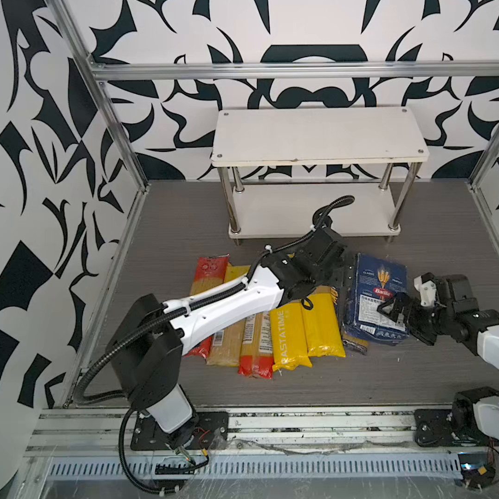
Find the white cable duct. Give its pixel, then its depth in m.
(347, 465), 0.715 m
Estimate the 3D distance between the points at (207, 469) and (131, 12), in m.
1.040
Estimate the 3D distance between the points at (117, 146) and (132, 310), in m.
0.825
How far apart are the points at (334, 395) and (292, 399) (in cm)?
9.7
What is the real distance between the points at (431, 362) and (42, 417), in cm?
89.4
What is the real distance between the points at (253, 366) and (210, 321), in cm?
38.8
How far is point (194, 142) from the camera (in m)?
1.135
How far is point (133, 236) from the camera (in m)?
1.120
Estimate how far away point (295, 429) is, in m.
0.761
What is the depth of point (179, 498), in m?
0.677
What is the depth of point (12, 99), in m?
0.702
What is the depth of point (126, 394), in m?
0.439
